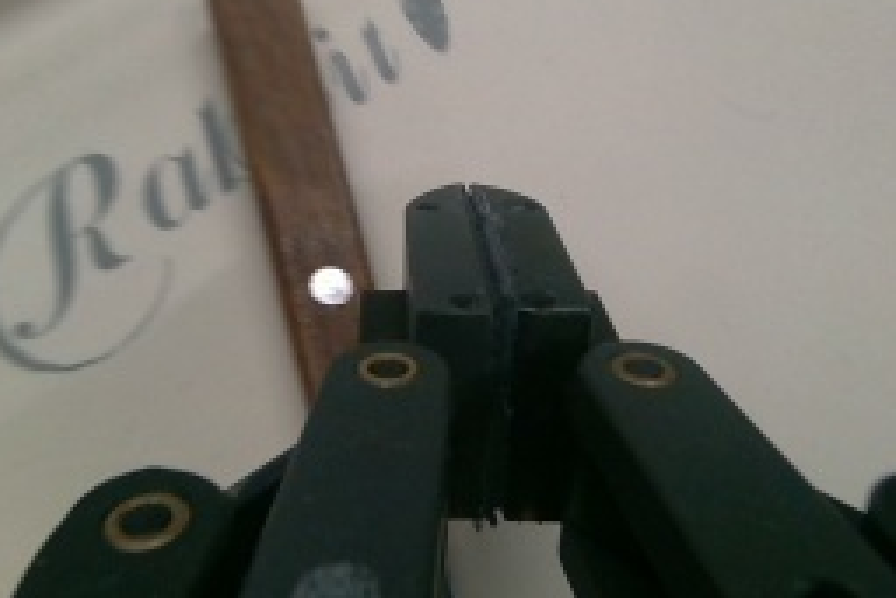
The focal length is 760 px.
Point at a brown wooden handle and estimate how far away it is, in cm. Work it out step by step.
Pixel: (285, 152)
Opposite edges: (256, 192), (344, 169)
Size in the image = √((344 - 256)² + (192 - 169)²) = 91 px
True size ≈ 1.5 cm
Distance from the camera = focal length · true size / size in the image = 760 · 1.5 / 91 = 12.5 cm
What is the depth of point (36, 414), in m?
0.112
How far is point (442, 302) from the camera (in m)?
0.082
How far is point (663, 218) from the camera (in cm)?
13.9
